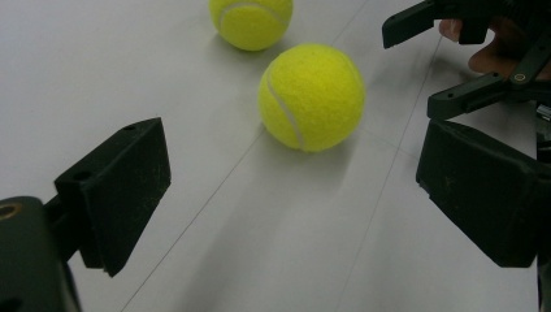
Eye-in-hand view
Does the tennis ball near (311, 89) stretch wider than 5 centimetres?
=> yep
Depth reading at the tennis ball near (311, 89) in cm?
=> about 15.0 centimetres
